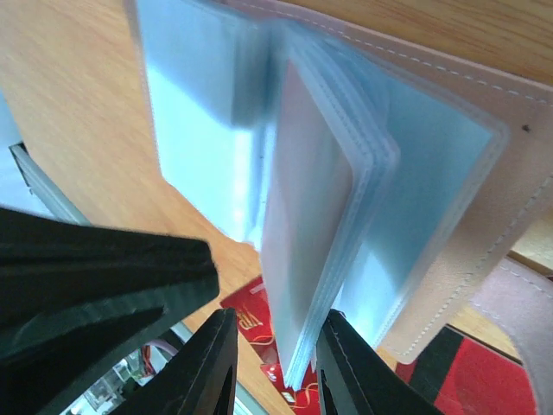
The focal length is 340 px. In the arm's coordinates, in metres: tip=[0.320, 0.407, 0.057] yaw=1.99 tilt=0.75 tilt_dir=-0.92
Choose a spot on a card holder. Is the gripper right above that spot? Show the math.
Card holder: at (323, 156)
Spot straight below the gripper: (290, 311)
Error right in the image ≈ 0.001 m
Error up in the image ≈ 0.048 m
Image right, in the arm's axes = (cos(yaw), sin(yaw)) = (cos(1.99), sin(1.99)) = (-0.407, 0.913)
Image up, in the arm's axes = (-sin(yaw), cos(yaw)) = (-0.913, -0.407)
Move = error right × image right + error up × image up = 0.001 × (-0.407, 0.913) + 0.048 × (-0.913, -0.407) = (-0.044, -0.019) m
New position = tip + move = (0.320, 0.407) + (-0.044, -0.019) = (0.276, 0.388) m
Length of the move = √((-0.044)² + (-0.019)²) = 0.048 m
Lined up (within 0.02 m)? 0.048 ≥ 0.02, so no
